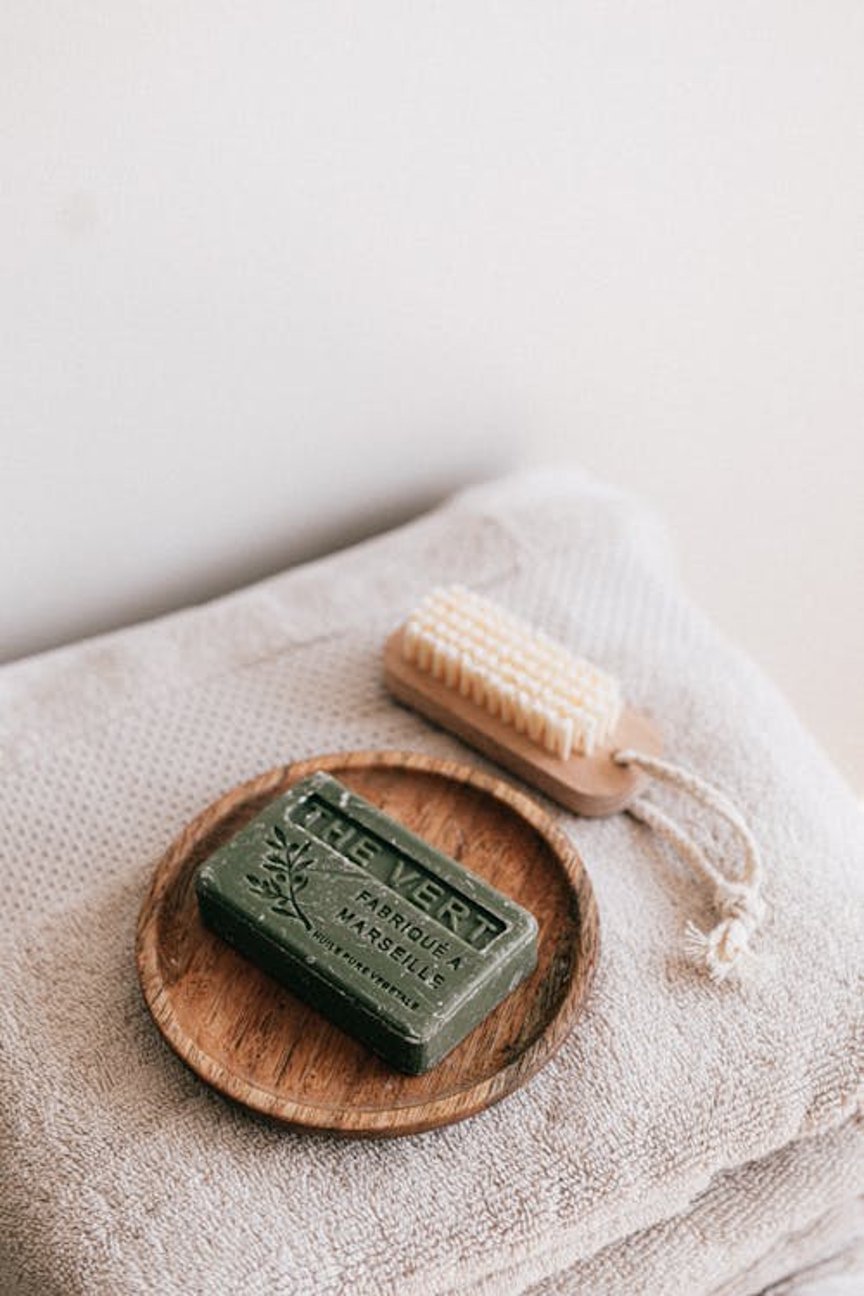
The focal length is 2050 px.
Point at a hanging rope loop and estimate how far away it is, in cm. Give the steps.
Position in the image: (723, 885)
Endpoints: (659, 757), (743, 952)
Size in the image = √((743 - 659)² + (952 - 757)²) = 212 px
Physical size ≈ 6.9 cm
Depth = focal length × physical size / size in the image = 2050 × 6.9 / 212 = 66.7 cm
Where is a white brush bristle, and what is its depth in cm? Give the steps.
Position in the image: (512, 671)
Endpoints: (413, 612), (614, 731)
Size in the image = √((614 - 413)² + (731 - 612)²) = 234 px
Physical size ≈ 8.2 cm
Depth = focal length × physical size / size in the image = 2050 × 8.2 / 234 = 71.8 cm
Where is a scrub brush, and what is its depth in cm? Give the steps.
Position in the image: (564, 738)
Endpoints: (415, 610), (761, 911)
Size in the image = √((761 - 415)² + (911 - 610)²) = 459 px
Physical size ≈ 15.9 cm
Depth = focal length × physical size / size in the image = 2050 × 15.9 / 459 = 71.0 cm
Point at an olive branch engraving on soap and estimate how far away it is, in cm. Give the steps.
Position in the image: (289, 875)
Endpoints: (284, 830), (287, 916)
Size in the image = √((287 - 284)² + (916 - 830)²) = 86 px
Physical size ≈ 2.7 cm
Depth = focal length × physical size / size in the image = 2050 × 2.7 / 86 = 64.4 cm
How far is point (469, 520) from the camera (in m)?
0.813
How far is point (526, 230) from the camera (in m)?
0.790
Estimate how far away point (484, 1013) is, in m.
0.629
